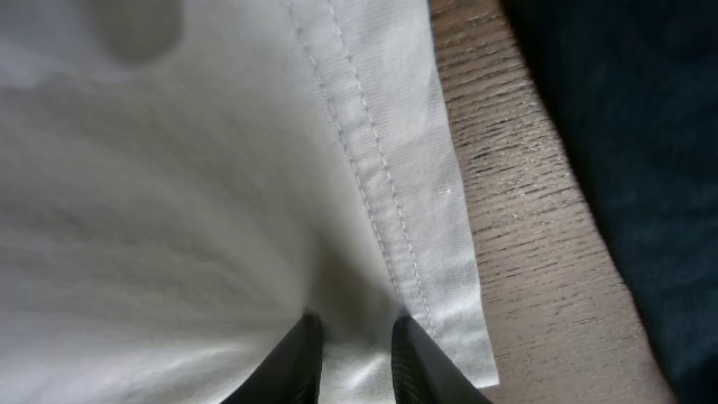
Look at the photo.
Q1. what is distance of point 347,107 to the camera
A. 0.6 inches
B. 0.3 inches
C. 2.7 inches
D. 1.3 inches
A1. C

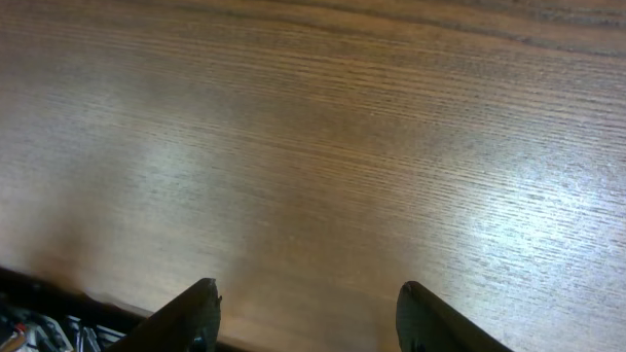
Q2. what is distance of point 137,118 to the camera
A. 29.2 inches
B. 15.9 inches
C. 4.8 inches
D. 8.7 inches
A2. D

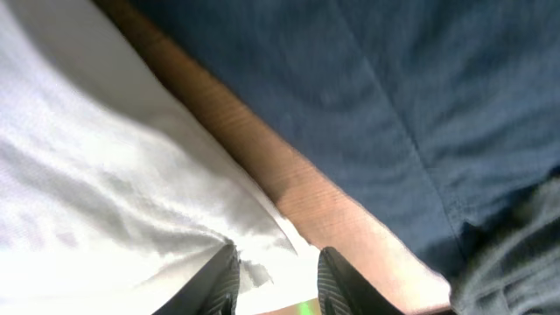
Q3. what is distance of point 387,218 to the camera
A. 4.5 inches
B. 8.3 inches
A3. A

